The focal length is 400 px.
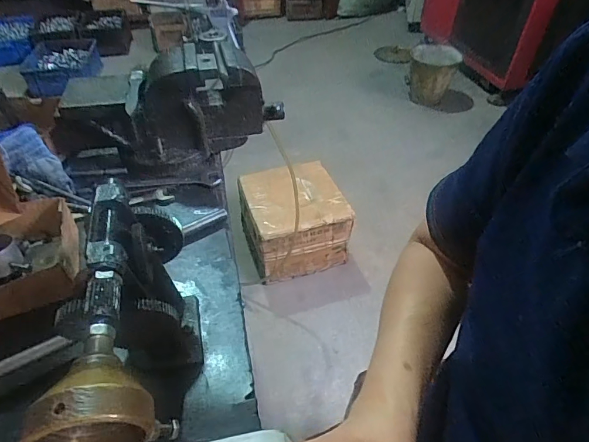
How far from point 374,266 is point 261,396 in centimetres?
54.9

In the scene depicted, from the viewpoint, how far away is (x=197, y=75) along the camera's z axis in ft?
1.85

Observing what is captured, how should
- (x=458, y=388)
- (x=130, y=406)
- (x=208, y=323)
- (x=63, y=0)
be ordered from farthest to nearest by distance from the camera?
(x=63, y=0) > (x=208, y=323) > (x=458, y=388) > (x=130, y=406)

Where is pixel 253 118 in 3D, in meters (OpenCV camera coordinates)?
(-0.068, -0.170, 0.664)

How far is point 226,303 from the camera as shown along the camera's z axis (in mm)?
462

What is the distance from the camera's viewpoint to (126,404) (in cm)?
19.9

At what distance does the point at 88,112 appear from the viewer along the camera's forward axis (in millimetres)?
557

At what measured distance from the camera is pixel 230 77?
56.8 centimetres

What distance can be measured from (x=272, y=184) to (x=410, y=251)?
87.1 centimetres

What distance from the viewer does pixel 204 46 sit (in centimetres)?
64.6

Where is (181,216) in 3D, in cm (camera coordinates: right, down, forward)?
(-15.9, -0.7, 56.3)

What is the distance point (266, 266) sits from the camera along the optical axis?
1162 millimetres

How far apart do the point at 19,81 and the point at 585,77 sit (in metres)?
2.44

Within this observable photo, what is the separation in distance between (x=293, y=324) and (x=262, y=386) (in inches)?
7.94

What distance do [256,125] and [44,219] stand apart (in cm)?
34.4

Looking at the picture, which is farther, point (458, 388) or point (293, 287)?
point (293, 287)

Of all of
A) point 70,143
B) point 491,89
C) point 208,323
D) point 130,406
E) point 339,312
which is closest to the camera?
point 130,406

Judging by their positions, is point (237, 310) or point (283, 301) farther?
point (283, 301)

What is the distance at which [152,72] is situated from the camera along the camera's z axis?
0.55m

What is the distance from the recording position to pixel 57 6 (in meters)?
1.84

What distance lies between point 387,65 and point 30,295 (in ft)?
7.35

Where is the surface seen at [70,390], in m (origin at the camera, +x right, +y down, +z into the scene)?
(-0.108, 0.081, 0.192)

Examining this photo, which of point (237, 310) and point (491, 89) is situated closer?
point (237, 310)
